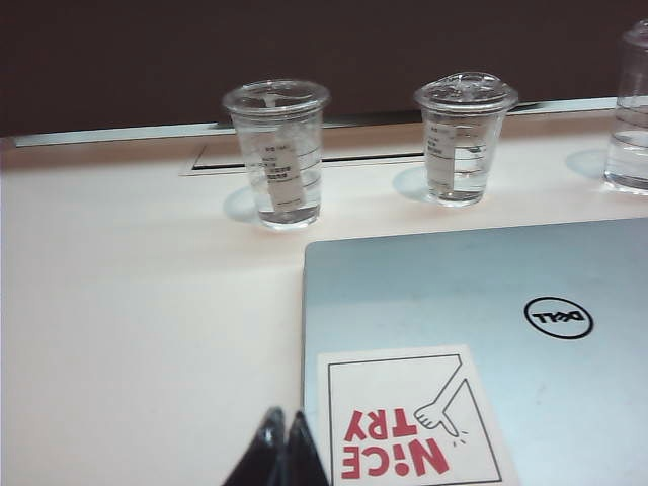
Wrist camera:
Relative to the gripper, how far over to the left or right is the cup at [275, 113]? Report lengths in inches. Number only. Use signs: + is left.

1.6

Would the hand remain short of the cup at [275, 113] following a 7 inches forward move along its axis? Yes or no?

yes

